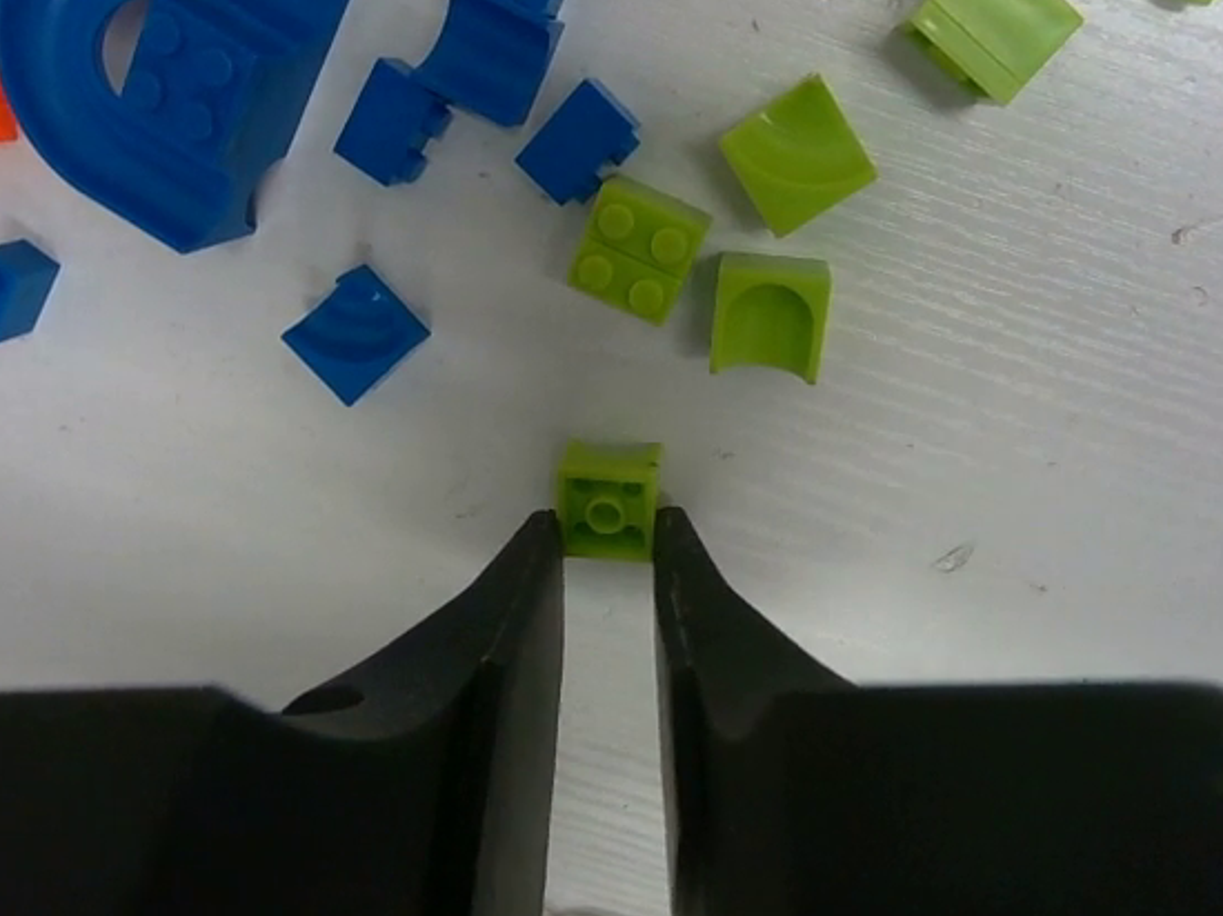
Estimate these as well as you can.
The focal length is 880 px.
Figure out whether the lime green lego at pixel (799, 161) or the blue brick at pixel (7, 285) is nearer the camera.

The lime green lego.

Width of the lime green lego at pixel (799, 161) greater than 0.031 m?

No.

